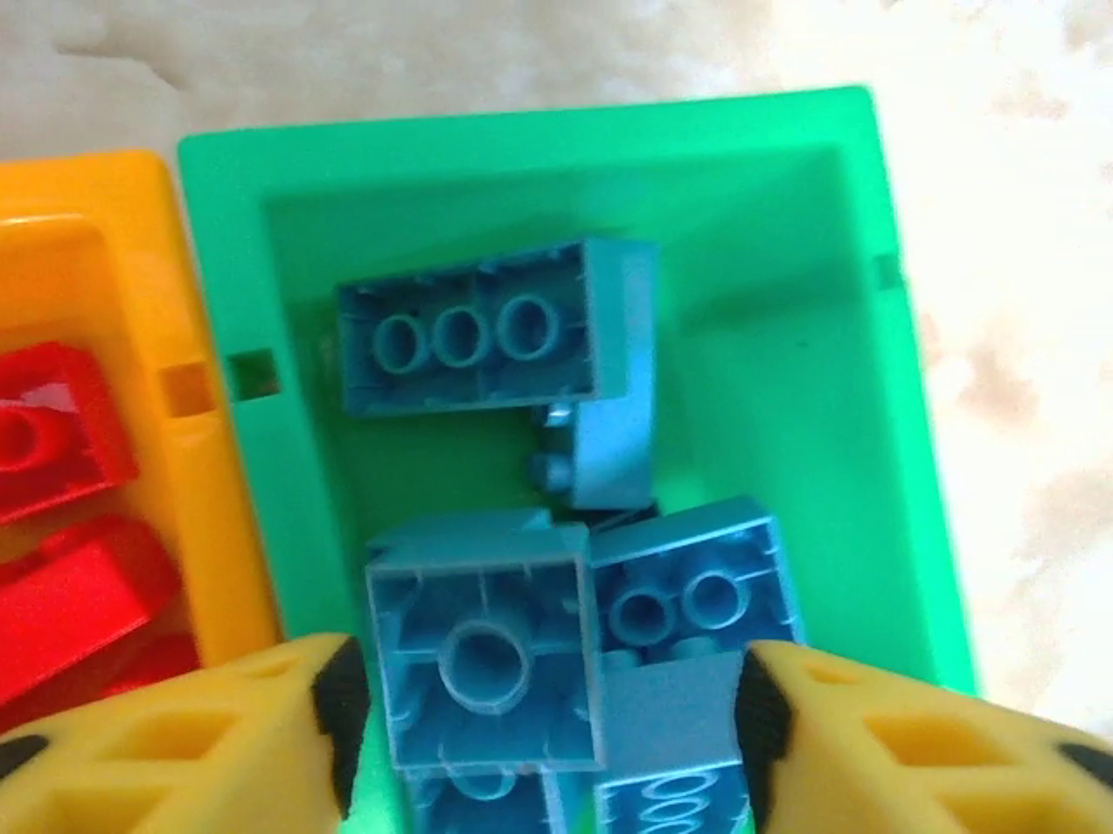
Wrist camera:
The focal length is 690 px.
Input: Trading the positions of the blue lego at <524, 329> and the blue brick at <698, 572>, which of them, the blue lego at <524, 329> or the blue brick at <698, 572>, moves to the right?
Output: the blue lego
Input: If the blue brick at <698, 572> were moved to the other side of the blue lego at <524, 329>, which way would it travel in the picture, left or right?
Output: left
Input: A scan reads the image's pixels row by row starting from the bottom. Which does it reach first, the blue brick at <698, 572> or the blue lego at <524, 329>?
Output: the blue brick
